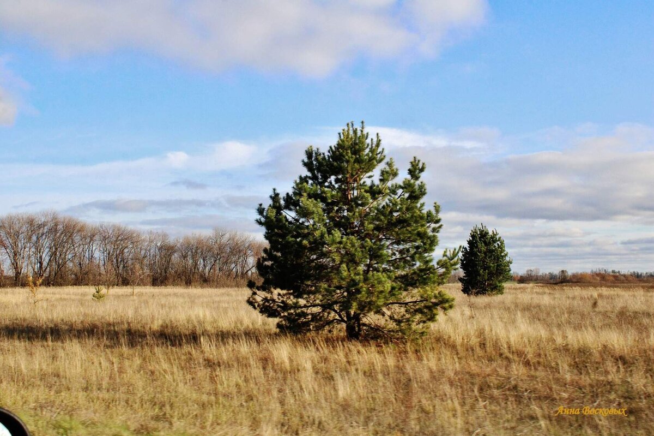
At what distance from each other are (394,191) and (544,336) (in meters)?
4.84

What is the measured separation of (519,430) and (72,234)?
82.4m

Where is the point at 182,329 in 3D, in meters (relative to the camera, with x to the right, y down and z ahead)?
(-4.65, 3.59, 15.12)

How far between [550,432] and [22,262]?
80507 millimetres

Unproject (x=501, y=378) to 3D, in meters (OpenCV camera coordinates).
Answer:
(3.01, 2.77, 8.08)

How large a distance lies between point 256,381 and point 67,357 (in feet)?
16.3

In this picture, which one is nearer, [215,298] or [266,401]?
[266,401]

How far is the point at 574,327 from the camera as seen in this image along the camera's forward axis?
45.8 feet

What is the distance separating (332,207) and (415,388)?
4647mm

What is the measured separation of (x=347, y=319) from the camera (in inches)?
436

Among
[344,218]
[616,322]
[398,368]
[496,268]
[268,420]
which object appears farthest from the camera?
[496,268]

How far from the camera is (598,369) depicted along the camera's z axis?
28.2 ft

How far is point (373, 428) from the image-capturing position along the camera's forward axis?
616 centimetres

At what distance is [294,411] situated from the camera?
6.73m

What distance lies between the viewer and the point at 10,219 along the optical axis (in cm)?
7125

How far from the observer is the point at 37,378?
8.71 metres

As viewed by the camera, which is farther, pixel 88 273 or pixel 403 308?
pixel 88 273

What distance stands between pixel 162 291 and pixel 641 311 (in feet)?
135

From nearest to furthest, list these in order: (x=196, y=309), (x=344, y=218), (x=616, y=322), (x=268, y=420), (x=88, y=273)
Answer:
(x=268, y=420) < (x=344, y=218) < (x=616, y=322) < (x=196, y=309) < (x=88, y=273)

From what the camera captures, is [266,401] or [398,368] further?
[398,368]

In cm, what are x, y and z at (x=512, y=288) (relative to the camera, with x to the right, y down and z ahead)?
(1831, 696, 4638)

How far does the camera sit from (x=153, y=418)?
6449mm

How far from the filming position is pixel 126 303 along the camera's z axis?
79.4 ft
